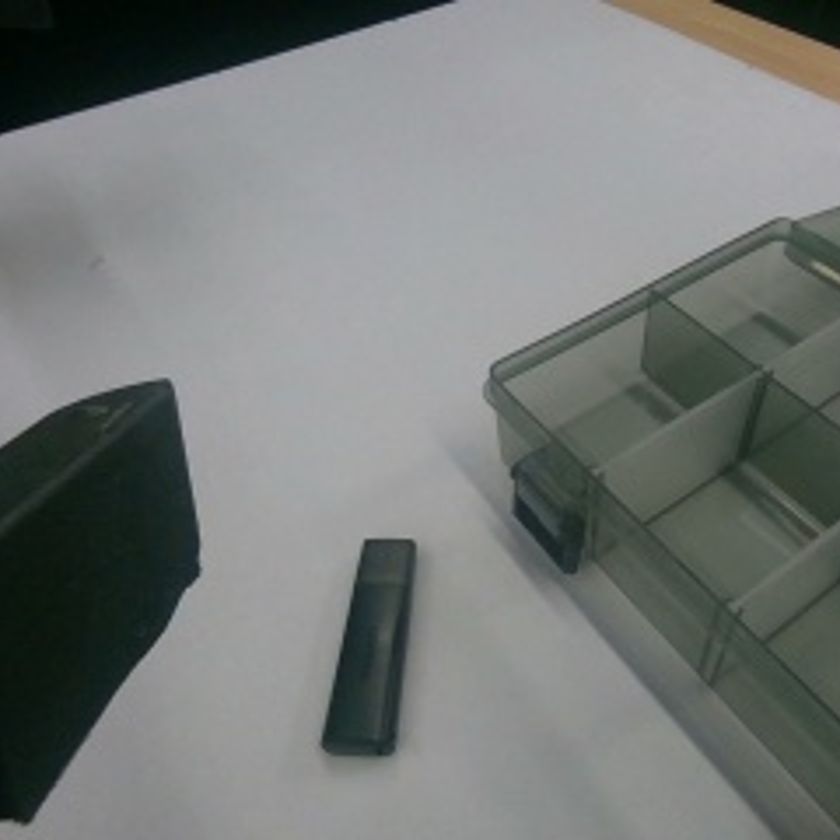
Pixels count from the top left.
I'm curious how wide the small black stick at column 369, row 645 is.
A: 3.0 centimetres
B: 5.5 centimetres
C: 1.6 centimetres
C: 1.6 centimetres
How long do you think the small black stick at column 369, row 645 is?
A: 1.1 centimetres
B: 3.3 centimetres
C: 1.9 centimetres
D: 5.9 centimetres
D: 5.9 centimetres
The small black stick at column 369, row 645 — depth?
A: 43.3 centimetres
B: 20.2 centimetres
B: 20.2 centimetres
